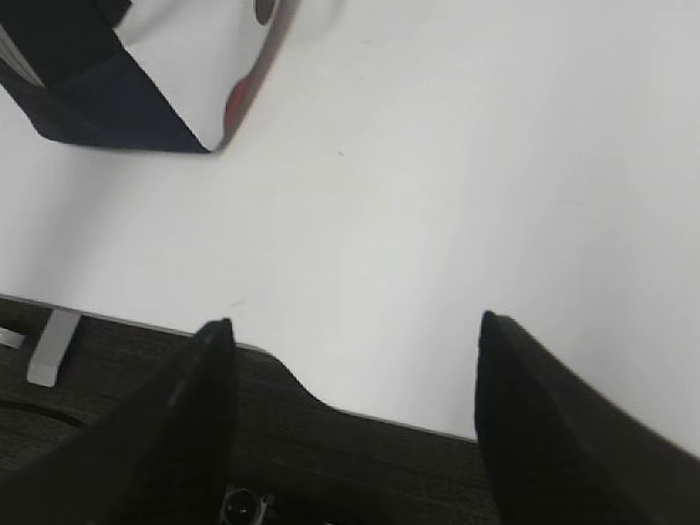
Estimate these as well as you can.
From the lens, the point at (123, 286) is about 40.4 centimeters away.
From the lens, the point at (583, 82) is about 40.7 centimeters away.
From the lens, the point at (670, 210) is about 36.5 centimeters away.
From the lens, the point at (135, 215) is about 42.3 centimeters away.
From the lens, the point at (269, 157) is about 42.4 centimeters away.
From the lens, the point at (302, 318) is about 37.7 centimeters away.
